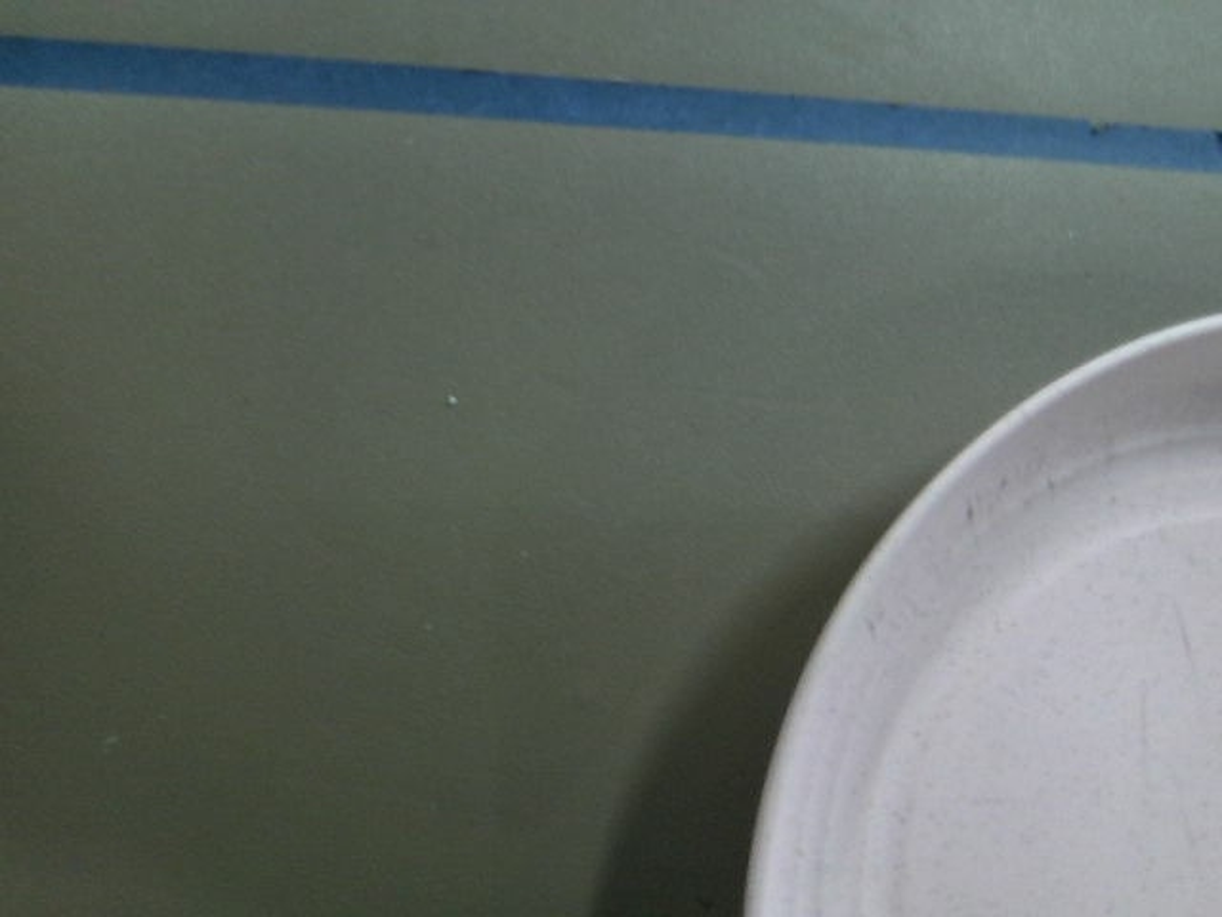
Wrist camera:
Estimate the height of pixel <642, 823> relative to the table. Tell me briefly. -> Its height is 0.0 inches.
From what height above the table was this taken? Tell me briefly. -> It's 6.9 inches up.
